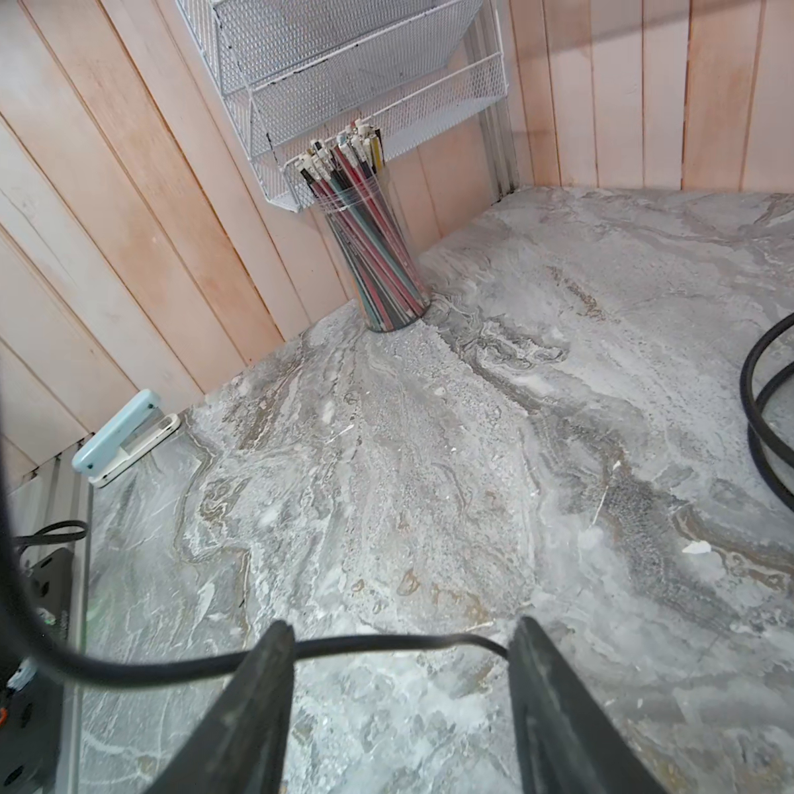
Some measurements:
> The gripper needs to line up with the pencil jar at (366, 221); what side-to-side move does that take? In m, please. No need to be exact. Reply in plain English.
The left/right displacement of the pencil jar at (366, 221) relative to the tool tip is 0.03m to the left.
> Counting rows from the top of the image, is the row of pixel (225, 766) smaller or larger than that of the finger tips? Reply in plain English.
The row number is larger for pixel (225, 766).
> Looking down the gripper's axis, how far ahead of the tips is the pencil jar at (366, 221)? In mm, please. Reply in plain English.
For the fingertips to be even with the pencil jar at (366, 221), the arm must advance 406mm.
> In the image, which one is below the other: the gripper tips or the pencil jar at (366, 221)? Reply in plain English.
In the image, the gripper tips are below the pencil jar at (366, 221).
